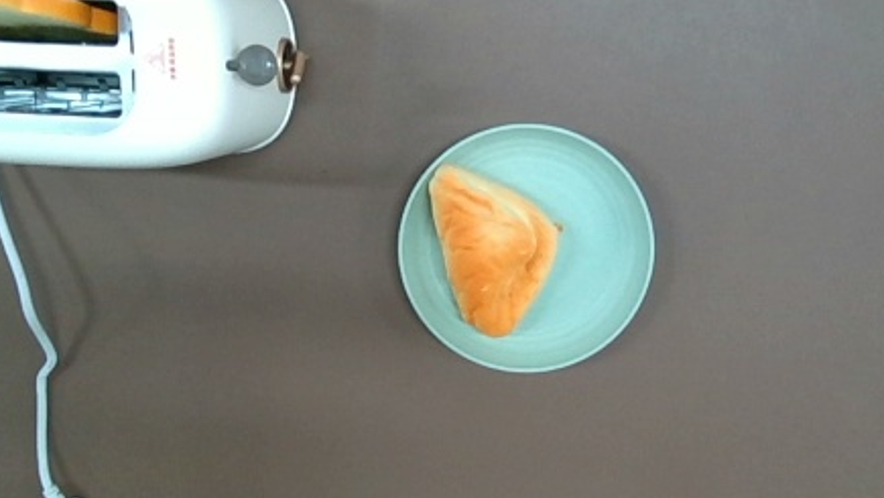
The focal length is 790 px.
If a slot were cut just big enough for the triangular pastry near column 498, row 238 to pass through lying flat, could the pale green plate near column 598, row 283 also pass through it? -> no
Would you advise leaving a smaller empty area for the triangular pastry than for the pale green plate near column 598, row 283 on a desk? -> yes
